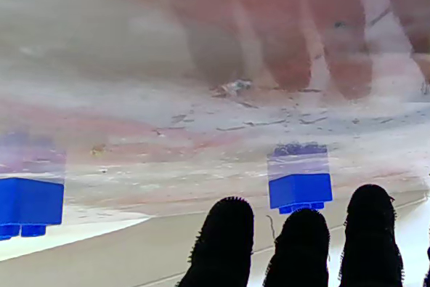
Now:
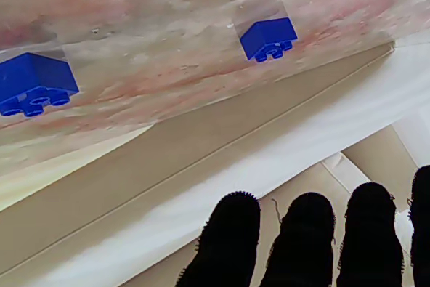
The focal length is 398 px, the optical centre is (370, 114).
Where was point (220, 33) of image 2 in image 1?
[249, 178]
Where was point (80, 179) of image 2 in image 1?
[49, 261]
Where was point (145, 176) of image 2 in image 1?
[117, 278]
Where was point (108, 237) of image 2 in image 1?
out of view
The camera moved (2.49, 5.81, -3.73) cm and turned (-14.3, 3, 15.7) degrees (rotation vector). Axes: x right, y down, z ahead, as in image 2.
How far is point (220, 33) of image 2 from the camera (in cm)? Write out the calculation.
In image 1: (249, 178)
Lens distortion: small
With the camera's turn undone = (249, 178) rotated by (14.3, -3, -15.7) degrees = (237, 113)
Disparity in y = 113 - 33 = 80 px
Pixels from centre = 113 - 114 = -1 px
Depth = (focal length * move down - pixels from centre * move ahead) / disparity = (398 * 5.81 - (-1) * (-3.73)) / 80 = (2312.38 - 3.73) / 80 = 2308.65 / 80 = 28.9 cm
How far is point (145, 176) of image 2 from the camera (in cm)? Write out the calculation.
In image 1: (117, 278)
Lens distortion: small
With the camera's turn undone = (117, 278) rotated by (14.3, -3, -15.7) degrees = (149, 235)
Disparity in y = 235 - 176 = 59 px
Pixels from centre = 235 - 114 = 121 px
Depth = (focal length * move down - pixels from centre * move ahead) / disparity = (398 * 5.81 - 121 * (-3.73)) / 59 = (2312.38 - (-451.33)) / 59 = 2763.71 / 59 = 46.8 cm
